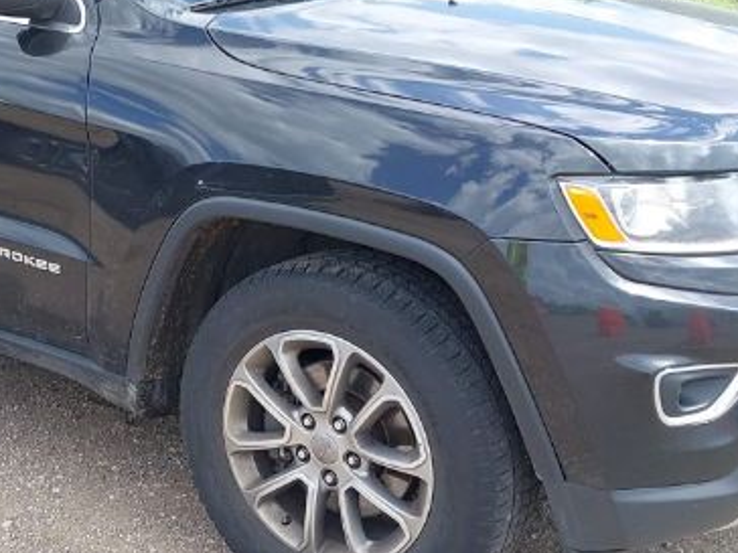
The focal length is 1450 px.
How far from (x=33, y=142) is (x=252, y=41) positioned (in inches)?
25.3

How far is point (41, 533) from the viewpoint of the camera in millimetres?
3741

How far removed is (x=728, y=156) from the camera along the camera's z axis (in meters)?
2.98

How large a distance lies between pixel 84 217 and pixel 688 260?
4.67 feet

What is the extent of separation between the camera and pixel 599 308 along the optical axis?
2.86m

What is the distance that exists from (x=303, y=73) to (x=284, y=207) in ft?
1.00

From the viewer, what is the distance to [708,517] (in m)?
3.02

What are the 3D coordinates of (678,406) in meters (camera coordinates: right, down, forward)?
(0.59, 0.25, 2.92)

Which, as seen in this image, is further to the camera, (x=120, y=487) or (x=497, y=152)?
(x=120, y=487)

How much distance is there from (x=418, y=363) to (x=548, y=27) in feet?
3.29

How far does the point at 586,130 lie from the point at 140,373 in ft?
4.13

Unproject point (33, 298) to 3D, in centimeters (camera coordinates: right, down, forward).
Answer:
(-86, 6, 365)

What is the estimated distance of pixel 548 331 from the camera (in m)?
2.89

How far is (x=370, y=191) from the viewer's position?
301 cm

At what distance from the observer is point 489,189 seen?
2.91 metres

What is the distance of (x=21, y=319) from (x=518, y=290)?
1.45m

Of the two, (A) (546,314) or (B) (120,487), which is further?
(B) (120,487)

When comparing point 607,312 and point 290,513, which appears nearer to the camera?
point 607,312

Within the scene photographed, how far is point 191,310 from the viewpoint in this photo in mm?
3495

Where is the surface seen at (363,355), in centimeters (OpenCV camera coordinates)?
(-1, 17, 311)

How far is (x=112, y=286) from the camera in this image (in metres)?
3.47
